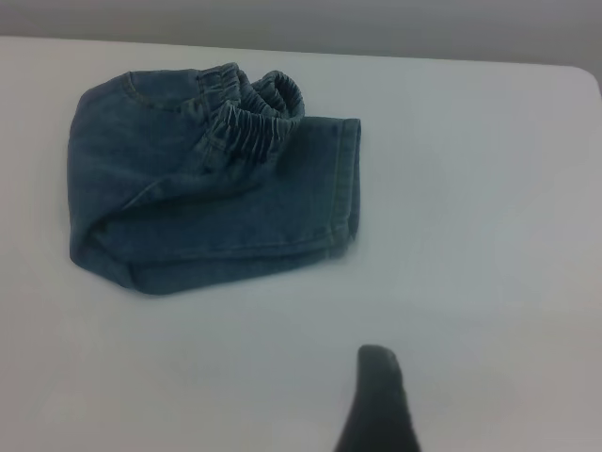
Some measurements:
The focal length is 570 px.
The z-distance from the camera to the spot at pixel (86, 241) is 54.4 cm.
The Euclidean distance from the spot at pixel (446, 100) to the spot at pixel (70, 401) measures 52.0 cm.
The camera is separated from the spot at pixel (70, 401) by 47.4 cm.
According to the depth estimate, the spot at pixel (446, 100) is 69.3 cm from the camera.
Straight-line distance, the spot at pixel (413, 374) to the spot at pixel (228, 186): 24.7 cm.
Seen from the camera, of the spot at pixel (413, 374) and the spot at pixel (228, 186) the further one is the spot at pixel (228, 186).
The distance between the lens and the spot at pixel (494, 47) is 79.4 cm.
